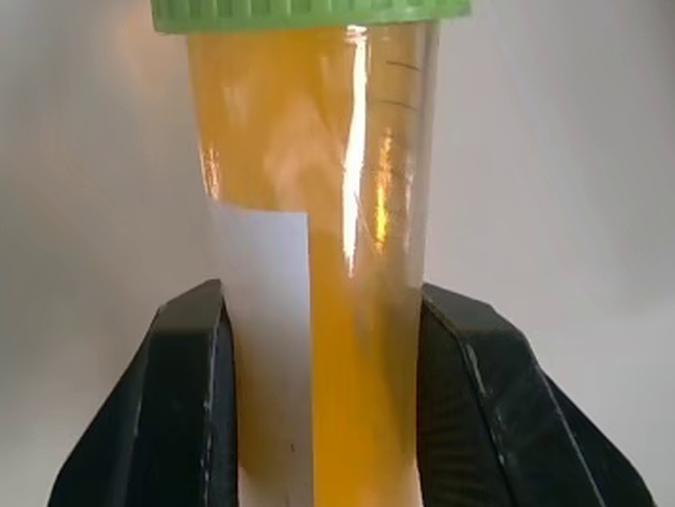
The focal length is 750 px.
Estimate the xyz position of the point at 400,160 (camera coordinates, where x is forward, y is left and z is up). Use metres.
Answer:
(0.080, -0.006, 0.010)

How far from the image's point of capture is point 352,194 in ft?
0.255

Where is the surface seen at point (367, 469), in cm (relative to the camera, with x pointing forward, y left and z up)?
(8.8, -0.3, -2.5)

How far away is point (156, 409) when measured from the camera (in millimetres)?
69

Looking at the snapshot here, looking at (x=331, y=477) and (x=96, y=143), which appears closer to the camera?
(x=331, y=477)

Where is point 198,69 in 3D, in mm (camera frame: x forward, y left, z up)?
(79, 15, 20)

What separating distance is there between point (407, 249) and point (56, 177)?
0.057m

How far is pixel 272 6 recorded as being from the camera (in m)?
0.070

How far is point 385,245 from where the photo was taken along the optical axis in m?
0.081

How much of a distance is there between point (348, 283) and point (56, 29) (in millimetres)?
62

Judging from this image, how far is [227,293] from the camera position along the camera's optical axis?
0.279ft

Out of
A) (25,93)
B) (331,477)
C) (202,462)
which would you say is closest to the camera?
(202,462)

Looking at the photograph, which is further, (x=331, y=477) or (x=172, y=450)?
(x=331, y=477)

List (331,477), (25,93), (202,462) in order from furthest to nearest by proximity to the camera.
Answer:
(25,93)
(331,477)
(202,462)

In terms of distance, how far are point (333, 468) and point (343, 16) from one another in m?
0.049

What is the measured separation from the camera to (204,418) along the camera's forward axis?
2.67 inches

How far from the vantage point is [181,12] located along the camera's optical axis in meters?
0.073

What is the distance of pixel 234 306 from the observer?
84mm

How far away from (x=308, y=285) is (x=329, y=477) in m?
0.023

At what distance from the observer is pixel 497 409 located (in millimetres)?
71

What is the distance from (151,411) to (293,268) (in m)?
0.021

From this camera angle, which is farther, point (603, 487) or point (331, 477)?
point (331, 477)

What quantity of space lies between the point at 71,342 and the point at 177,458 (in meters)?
0.056
